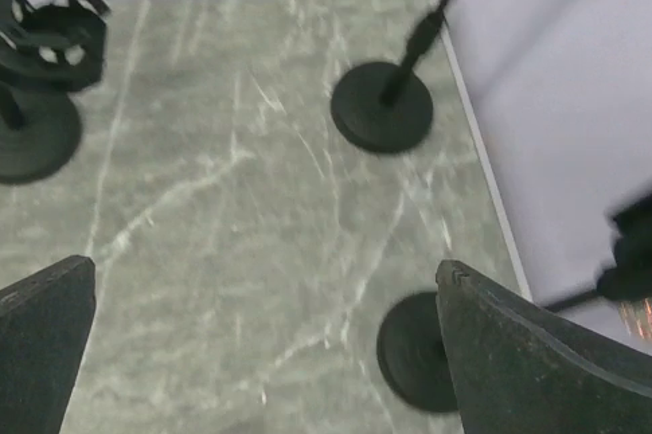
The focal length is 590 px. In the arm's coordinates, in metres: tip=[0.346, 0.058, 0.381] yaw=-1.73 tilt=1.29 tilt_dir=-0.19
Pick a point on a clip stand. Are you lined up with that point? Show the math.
Clip stand: pixel (30, 47)
Spot straight below the gripper: (230, 396)
Offset right in the image ≈ -0.142 m
Offset up in the image ≈ 0.195 m
Image right, in the arm's axes = (cos(yaw), sin(yaw)) = (cos(-1.73), sin(-1.73)) = (-0.159, -0.987)
Image up, in the arm's axes = (-sin(yaw), cos(yaw)) = (0.987, -0.159)
Move = offset right × image right + offset up × image up = -0.142 × (-0.159, -0.987) + 0.195 × (0.987, -0.159) = (0.215, 0.109) m
New position = tip + move = (0.346, 0.058) + (0.215, 0.109) = (0.561, 0.167) m
Length of the move = √(0.215² + 0.109²) = 0.241 m
Lined up (within 0.02 m)? 0.241 ≥ 0.02, so no
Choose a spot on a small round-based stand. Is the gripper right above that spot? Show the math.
Small round-based stand: pixel (410, 343)
Spot straight below the gripper: (230, 396)
Offset right in the image ≈ 0.155 m
Offset up in the image ≈ 0.045 m
Image right, in the arm's axes = (cos(yaw), sin(yaw)) = (cos(-1.73), sin(-1.73)) = (-0.159, -0.987)
Image up, in the arm's axes = (-sin(yaw), cos(yaw)) = (0.987, -0.159)
Move = offset right × image right + offset up × image up = 0.155 × (-0.159, -0.987) + 0.045 × (0.987, -0.159) = (0.020, -0.160) m
New position = tip + move = (0.346, 0.058) + (0.020, -0.160) = (0.366, -0.102) m
Length of the move = √(0.020² + (-0.160)²) = 0.161 m
Lined up (within 0.02 m)? 0.161 ≥ 0.02, so no
